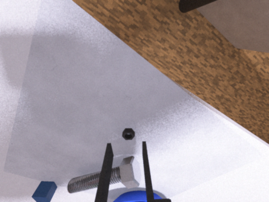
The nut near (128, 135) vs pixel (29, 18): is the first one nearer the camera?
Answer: No.
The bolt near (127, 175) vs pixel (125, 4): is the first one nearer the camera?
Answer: Yes.
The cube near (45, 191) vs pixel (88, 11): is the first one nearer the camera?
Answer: Yes.
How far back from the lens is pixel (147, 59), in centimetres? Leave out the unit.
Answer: 89.1
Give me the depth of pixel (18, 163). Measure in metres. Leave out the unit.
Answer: 0.168
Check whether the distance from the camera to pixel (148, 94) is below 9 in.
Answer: Yes.
